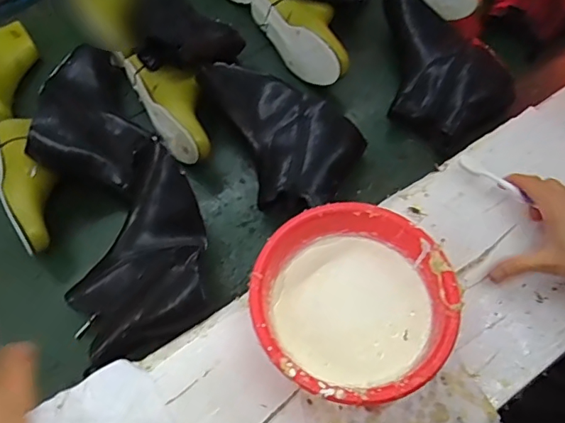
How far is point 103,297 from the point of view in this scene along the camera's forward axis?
0.548 metres

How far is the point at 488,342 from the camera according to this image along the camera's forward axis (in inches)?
19.56

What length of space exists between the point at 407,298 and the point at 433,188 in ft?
0.526

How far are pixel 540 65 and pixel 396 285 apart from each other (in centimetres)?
45.3

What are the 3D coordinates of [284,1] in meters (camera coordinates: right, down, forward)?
(0.003, -0.320, 0.732)

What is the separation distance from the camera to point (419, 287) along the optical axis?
1.627ft

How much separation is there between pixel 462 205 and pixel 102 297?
17.10 inches

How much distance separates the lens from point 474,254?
54.7cm

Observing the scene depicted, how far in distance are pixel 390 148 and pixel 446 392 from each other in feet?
1.065

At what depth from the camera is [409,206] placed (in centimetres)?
57.9

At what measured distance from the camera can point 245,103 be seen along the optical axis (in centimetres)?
65.0

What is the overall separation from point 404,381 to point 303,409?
0.370 ft

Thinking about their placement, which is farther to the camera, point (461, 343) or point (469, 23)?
point (469, 23)

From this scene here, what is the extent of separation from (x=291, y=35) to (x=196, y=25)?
14.3 centimetres

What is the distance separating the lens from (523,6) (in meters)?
0.748

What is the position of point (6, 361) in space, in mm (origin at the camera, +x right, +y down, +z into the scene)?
(-214, 117, 374)

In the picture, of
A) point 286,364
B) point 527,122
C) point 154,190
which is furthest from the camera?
point 527,122

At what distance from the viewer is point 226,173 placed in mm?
673

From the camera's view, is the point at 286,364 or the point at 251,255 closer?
the point at 286,364

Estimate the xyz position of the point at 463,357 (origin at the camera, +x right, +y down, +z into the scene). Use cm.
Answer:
(18.4, 14.9, 49.1)

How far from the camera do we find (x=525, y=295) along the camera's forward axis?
1.703 ft

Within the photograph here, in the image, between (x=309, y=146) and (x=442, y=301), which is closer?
(x=442, y=301)

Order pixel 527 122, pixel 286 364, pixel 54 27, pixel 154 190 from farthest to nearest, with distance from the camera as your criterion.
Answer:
pixel 54 27, pixel 527 122, pixel 154 190, pixel 286 364
